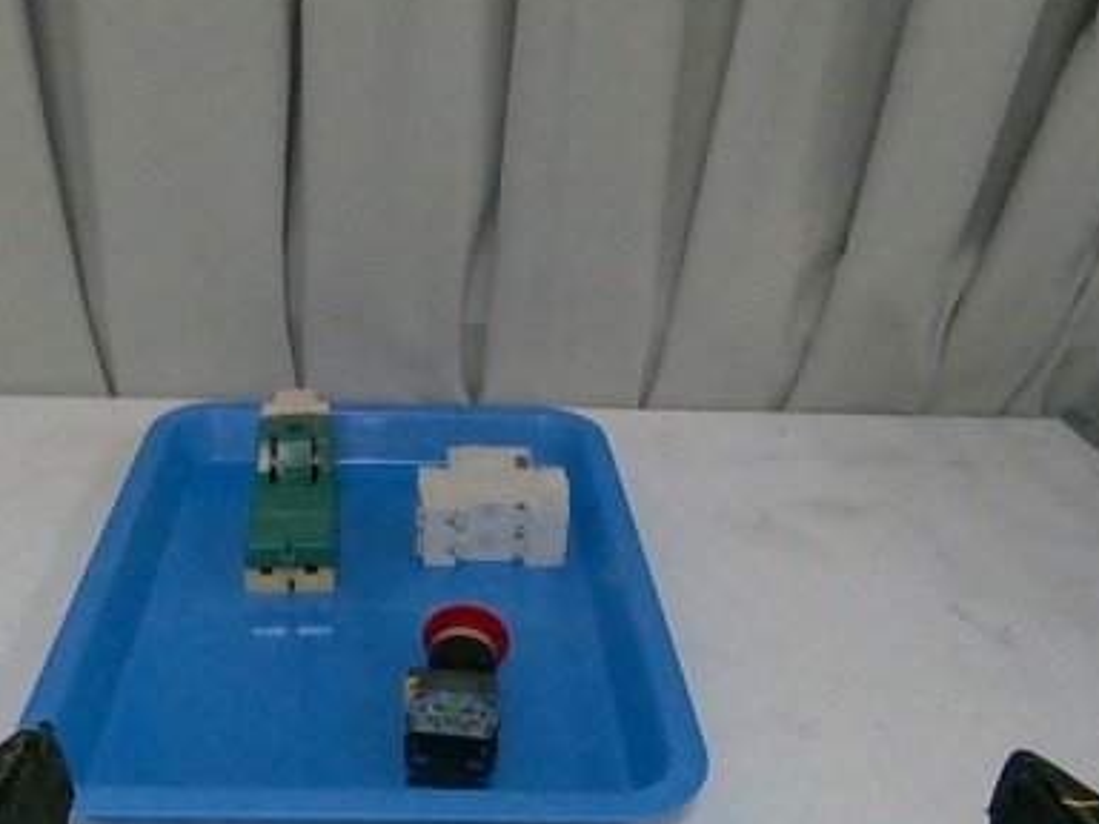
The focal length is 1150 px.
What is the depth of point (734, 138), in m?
0.636
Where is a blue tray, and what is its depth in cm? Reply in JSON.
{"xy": [210, 699], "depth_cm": 49.8}
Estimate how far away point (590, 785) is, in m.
0.456
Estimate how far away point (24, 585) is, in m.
0.570
